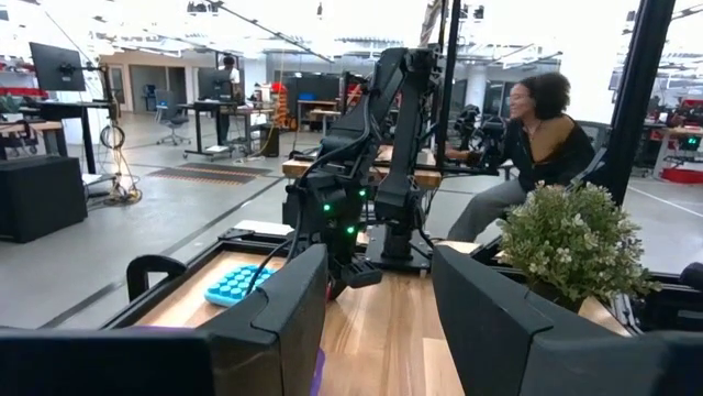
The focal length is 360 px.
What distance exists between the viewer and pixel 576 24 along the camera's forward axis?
14.735 ft

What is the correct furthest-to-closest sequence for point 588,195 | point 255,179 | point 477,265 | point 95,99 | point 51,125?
point 255,179 → point 95,99 → point 51,125 → point 588,195 → point 477,265

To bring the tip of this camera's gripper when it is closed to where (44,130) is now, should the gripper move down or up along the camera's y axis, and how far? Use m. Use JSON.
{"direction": "up", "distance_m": 0.646}

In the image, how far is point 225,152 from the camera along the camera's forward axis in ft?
19.009

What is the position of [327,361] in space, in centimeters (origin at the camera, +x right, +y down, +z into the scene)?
(-3.4, 20.7, 45.7)

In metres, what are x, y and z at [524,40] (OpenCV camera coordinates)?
(2.282, -2.146, 4.720)

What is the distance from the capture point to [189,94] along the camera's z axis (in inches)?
221.20

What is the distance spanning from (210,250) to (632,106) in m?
0.798

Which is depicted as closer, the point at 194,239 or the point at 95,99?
the point at 194,239

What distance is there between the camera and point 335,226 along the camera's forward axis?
48.2 cm

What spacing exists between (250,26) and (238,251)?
5273 mm

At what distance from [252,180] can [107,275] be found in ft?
8.322

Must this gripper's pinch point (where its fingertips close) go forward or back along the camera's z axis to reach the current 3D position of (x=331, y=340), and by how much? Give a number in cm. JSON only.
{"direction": "forward", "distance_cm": 38.6}

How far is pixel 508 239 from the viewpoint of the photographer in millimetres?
530

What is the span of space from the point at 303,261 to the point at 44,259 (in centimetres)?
320.8

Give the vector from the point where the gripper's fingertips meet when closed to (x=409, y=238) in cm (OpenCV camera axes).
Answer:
(9.9, 5.5, 59.4)

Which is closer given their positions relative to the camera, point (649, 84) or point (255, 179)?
point (649, 84)

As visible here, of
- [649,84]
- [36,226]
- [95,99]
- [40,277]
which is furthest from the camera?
[95,99]

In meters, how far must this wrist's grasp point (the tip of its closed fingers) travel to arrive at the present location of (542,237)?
0.454

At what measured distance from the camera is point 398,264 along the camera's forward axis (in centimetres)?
68.8

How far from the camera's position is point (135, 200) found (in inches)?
147.79

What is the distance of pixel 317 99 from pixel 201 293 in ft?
16.570

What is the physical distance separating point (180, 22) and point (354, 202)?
5882 millimetres

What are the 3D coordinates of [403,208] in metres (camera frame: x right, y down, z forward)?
(0.090, 0.014, 0.648)

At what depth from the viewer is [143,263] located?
0.605 metres

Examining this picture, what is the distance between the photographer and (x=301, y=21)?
5.045 metres
